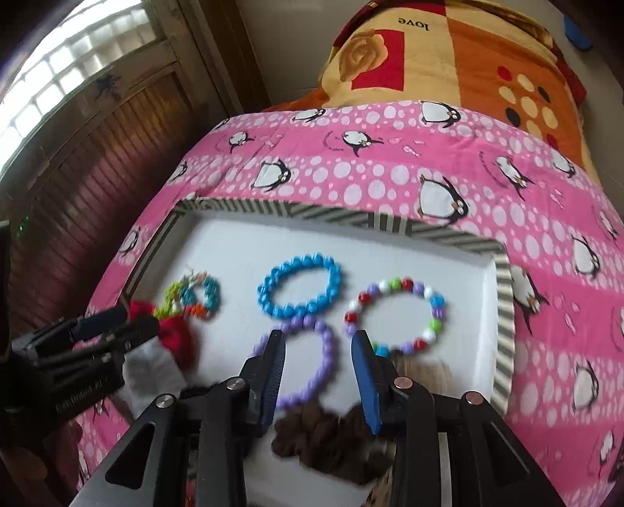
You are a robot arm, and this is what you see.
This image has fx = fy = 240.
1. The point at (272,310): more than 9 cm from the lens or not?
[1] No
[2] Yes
2
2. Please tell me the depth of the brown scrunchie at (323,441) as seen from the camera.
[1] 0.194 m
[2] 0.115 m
2
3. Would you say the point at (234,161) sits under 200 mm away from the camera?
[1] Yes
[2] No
2
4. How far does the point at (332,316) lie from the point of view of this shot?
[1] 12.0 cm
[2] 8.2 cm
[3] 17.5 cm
3
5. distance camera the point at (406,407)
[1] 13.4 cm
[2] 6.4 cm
2
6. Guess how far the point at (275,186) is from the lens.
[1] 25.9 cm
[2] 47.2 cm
1
